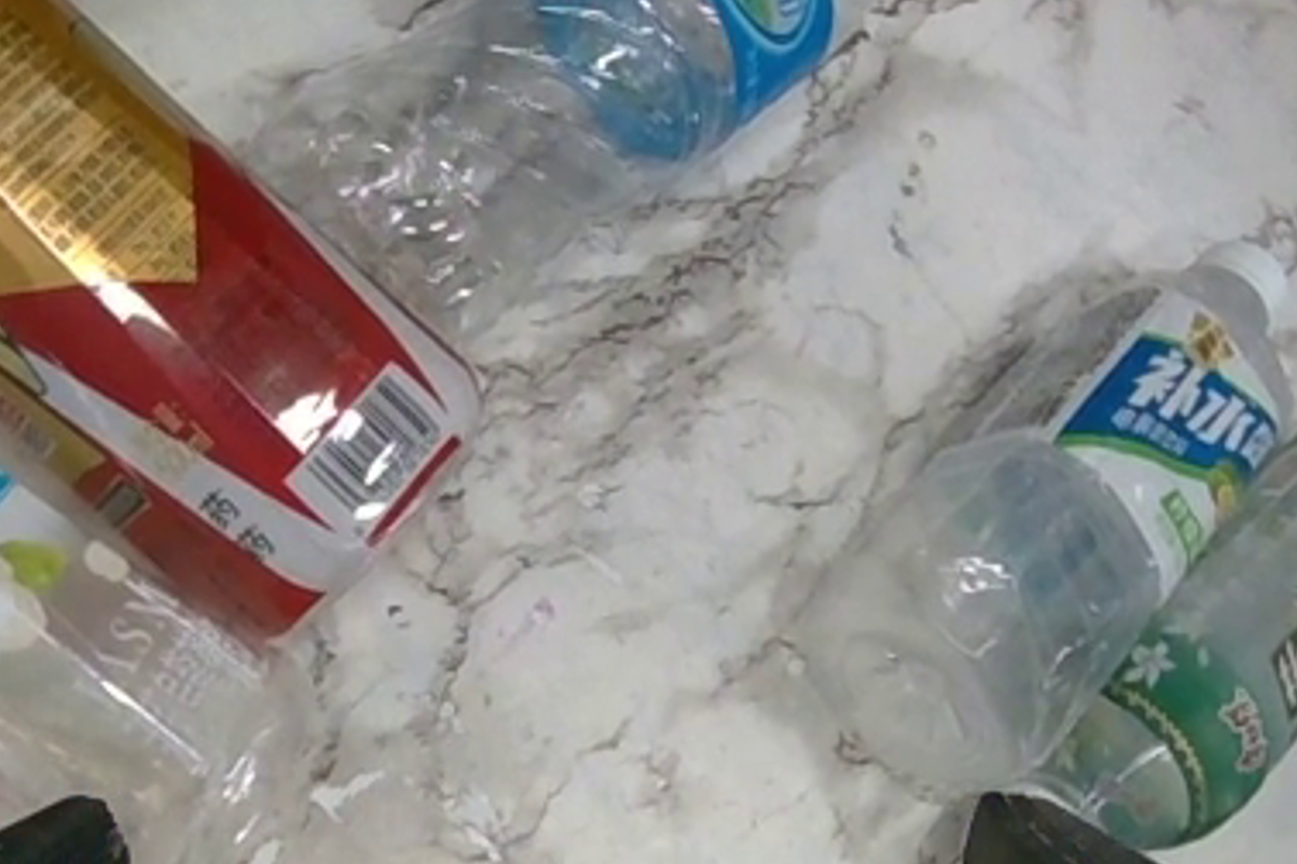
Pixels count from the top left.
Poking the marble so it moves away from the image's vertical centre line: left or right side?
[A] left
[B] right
A

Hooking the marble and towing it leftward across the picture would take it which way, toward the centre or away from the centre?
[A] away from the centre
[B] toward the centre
B

